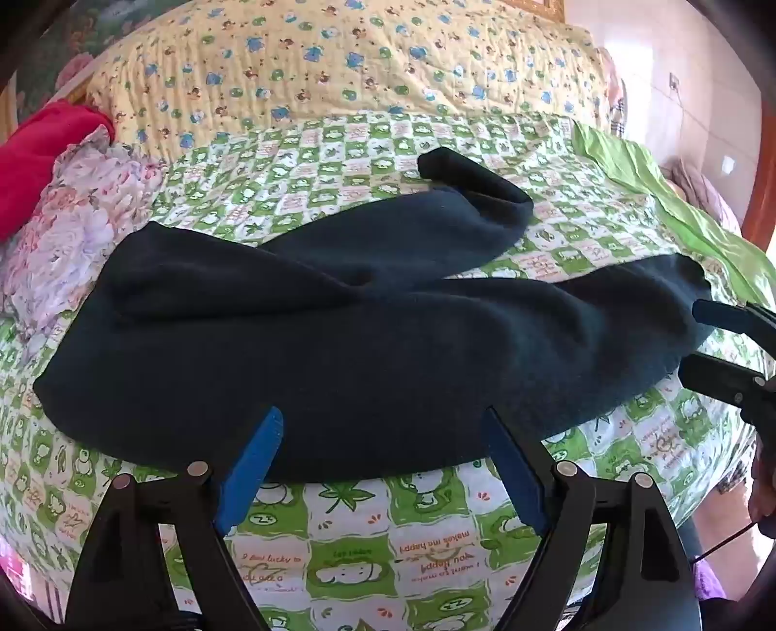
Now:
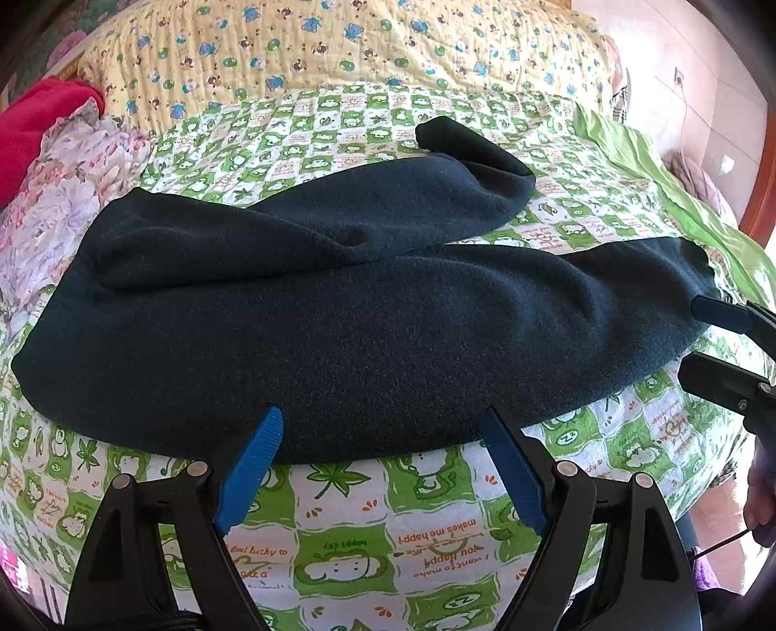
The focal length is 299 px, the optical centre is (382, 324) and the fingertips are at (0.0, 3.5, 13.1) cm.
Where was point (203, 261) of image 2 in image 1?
[219, 297]
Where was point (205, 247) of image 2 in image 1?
[220, 283]
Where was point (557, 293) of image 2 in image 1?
[551, 321]
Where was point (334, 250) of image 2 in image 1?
[342, 290]
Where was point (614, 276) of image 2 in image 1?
[607, 301]
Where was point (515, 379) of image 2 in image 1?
[507, 403]
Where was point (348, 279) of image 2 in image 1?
[355, 314]
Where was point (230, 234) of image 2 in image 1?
[243, 271]
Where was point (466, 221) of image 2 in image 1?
[466, 254]
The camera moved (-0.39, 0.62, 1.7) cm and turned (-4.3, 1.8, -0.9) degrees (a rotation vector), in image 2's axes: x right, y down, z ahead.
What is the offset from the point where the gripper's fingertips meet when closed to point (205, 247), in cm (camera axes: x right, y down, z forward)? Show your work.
Same point in image 1: (220, 283)
Lens distortion: too large to triangulate
Depth by eye ~ 18.0 cm
Right of the camera ~ -12.6 cm
Down from the camera ~ -5.5 cm
From the fingertips = (right, down, depth) - fingertips = (-12.6, -5.5, 18.0) - (0.0, 3.5, 13.1) = (-12.6, -9.0, 4.9) cm
Between the fingers? no
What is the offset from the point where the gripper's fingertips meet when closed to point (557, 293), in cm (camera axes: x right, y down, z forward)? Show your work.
Same point in image 1: (551, 321)
Lens distortion: too large to triangulate
Depth by eye ~ 18.2 cm
Right of the camera ~ 12.2 cm
Down from the camera ~ -2.1 cm
From the fingertips = (right, down, depth) - fingertips = (12.2, -2.1, 18.2) - (0.0, 3.5, 13.1) = (12.2, -5.6, 5.1) cm
Between the fingers? no
